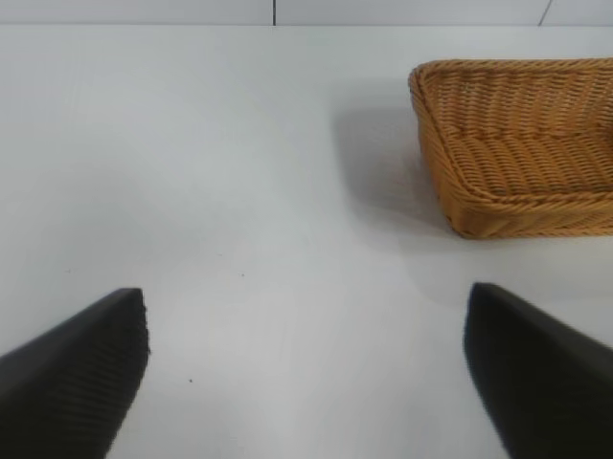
what is distance of the spot at [584, 25] to the camera
(in centimeters)
Answer:
72.3 centimeters.
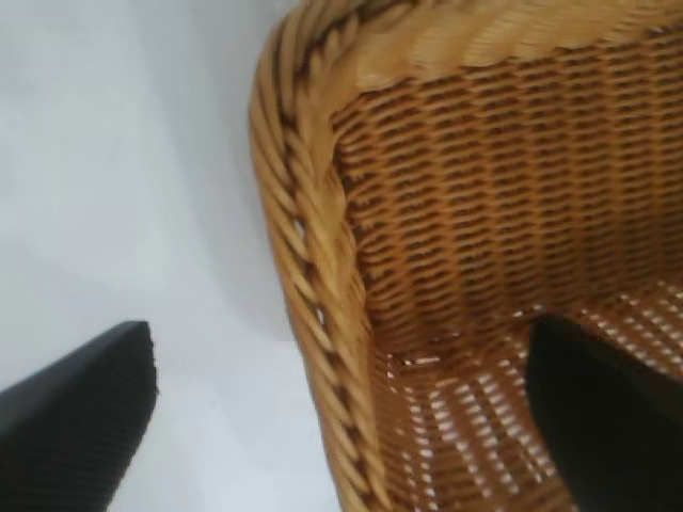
what is distance of the spot at [292, 177] to the camera
(in centimeters)
Answer:
13.4 centimeters.
